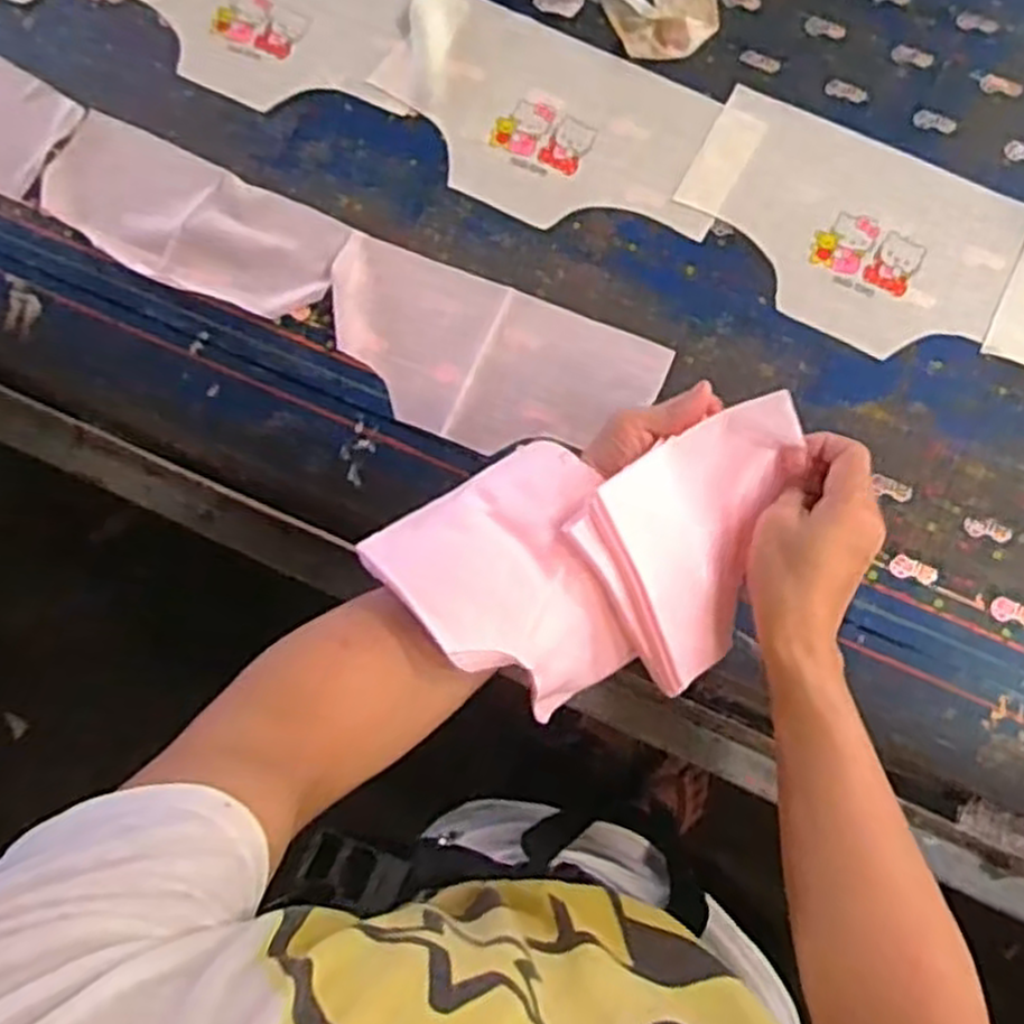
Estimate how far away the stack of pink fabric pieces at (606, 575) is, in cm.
51.1
